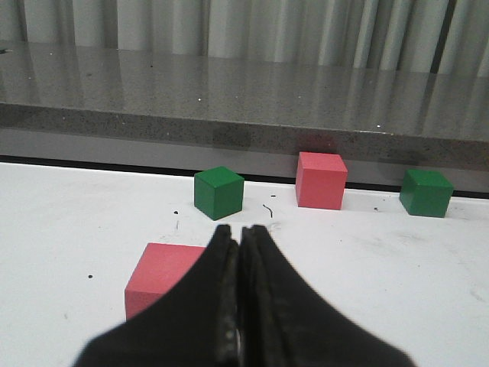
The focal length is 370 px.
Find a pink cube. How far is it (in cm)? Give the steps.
Position in the image: (157, 277)
Opposite edges: (124, 309), (178, 245)
Apparent size = √((178 - 124)² + (309 - 245)²) = 84 px
Actual size ≈ 6.7 cm
Depth = focal length · actual size / apparent size = 370 · 6.7 / 84 = 29.5 cm
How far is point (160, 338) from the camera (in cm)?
6.0
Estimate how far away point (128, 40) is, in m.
1.12
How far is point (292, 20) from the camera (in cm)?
109.1
